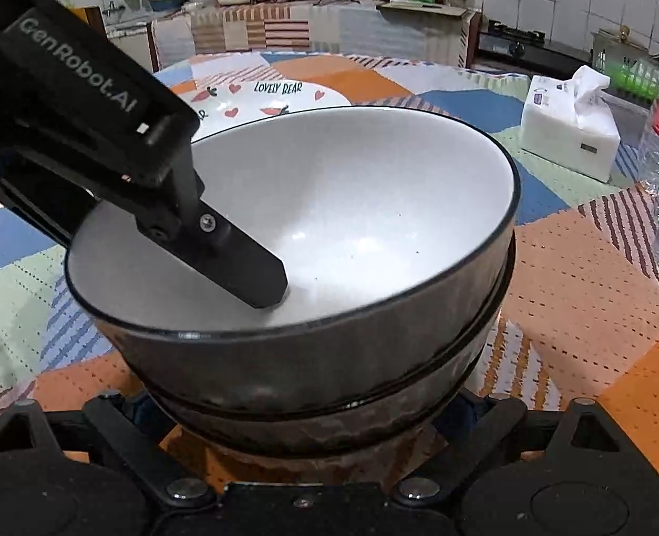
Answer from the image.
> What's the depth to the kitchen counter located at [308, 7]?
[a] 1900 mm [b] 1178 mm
[b]
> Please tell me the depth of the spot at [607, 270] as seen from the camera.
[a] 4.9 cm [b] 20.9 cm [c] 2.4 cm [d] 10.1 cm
[b]
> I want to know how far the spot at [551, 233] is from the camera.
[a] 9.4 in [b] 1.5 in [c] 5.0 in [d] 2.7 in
[a]
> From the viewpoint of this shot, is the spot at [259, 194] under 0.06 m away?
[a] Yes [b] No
[b]
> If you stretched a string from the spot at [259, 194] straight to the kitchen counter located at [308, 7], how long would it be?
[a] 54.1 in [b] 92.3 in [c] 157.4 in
[a]
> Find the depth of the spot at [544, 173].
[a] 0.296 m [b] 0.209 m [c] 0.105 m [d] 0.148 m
[a]
